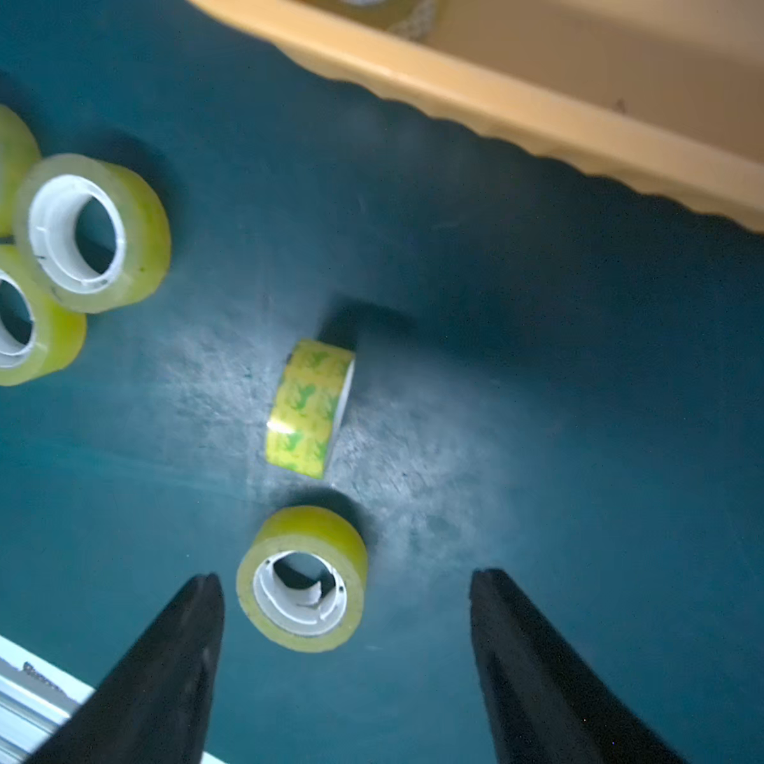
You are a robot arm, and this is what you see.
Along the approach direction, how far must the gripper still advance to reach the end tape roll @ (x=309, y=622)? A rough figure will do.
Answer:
5cm.
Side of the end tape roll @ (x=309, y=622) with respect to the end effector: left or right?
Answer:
My answer: left.
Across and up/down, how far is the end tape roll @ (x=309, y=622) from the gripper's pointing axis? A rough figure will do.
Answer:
It's 1cm to the left and 7cm down in the gripper's frame.
